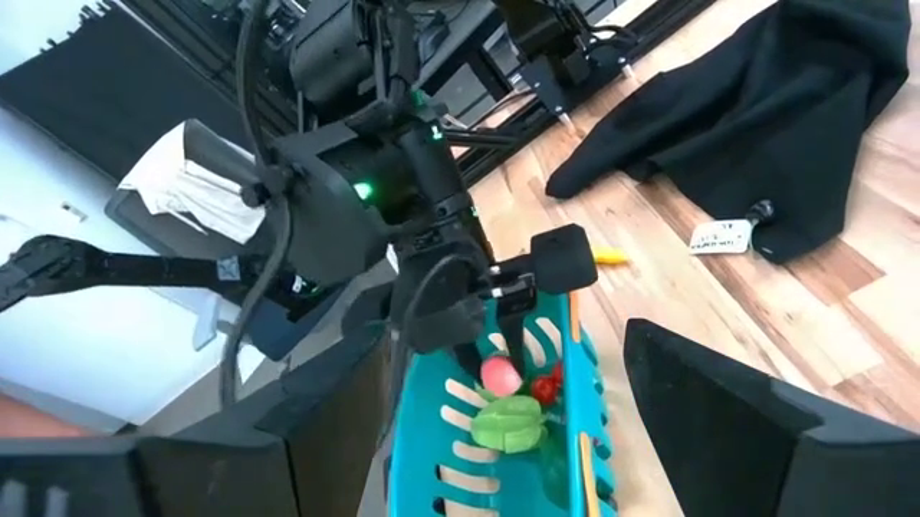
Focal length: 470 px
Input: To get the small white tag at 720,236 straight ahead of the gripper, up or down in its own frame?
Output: Down.
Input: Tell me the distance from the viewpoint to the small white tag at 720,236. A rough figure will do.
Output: 421 mm.
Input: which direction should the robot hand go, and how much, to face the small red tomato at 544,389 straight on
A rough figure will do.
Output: 58 mm right, 205 mm down.
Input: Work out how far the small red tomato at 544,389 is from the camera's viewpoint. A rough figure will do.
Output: 425 mm.
